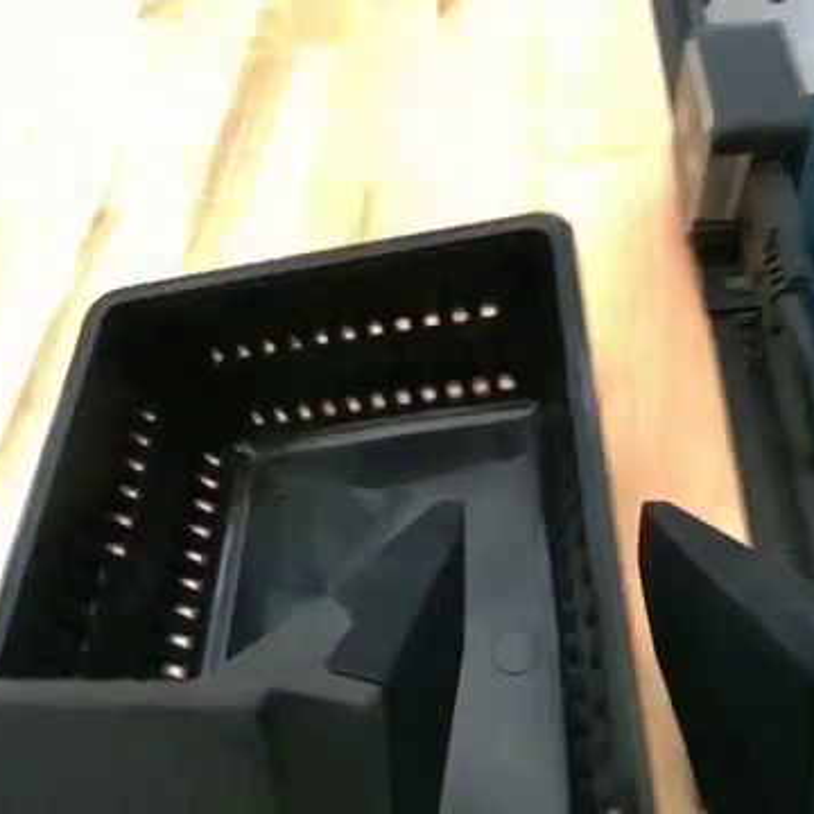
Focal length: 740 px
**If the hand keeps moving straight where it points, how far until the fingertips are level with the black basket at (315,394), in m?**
0.095 m

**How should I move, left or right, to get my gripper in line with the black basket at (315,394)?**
left

